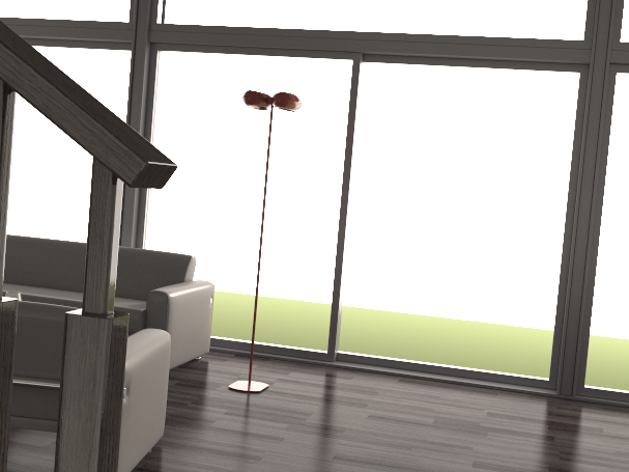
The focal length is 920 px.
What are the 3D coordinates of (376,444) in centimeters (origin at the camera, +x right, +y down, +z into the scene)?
(31, 104, 460)

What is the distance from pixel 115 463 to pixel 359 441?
390 centimetres

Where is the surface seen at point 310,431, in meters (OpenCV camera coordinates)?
(-0.02, 1.01, 4.74)

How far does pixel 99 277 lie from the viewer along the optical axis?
81 cm

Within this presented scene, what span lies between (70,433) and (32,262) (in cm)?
600

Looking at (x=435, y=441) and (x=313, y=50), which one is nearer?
(x=435, y=441)

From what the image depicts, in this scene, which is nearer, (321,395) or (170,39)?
(321,395)

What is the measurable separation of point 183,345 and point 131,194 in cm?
147

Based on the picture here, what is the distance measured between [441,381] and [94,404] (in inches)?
223

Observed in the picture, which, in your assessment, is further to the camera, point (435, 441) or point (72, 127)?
point (435, 441)

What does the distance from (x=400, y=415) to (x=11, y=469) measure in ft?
7.52

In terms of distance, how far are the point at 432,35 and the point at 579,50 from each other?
0.97m

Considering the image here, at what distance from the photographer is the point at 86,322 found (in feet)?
2.63

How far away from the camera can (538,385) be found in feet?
20.7

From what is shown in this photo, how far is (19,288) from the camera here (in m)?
6.03

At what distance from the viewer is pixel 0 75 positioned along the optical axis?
80 centimetres

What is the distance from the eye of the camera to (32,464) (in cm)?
383

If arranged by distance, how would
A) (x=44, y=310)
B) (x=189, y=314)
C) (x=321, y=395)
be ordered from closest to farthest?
(x=44, y=310), (x=321, y=395), (x=189, y=314)

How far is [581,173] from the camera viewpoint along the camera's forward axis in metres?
6.04

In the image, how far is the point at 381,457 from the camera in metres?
4.38

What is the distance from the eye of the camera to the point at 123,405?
3.52m

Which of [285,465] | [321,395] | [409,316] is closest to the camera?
[285,465]

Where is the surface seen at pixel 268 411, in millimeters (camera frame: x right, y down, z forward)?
(-253, 969, 5074)
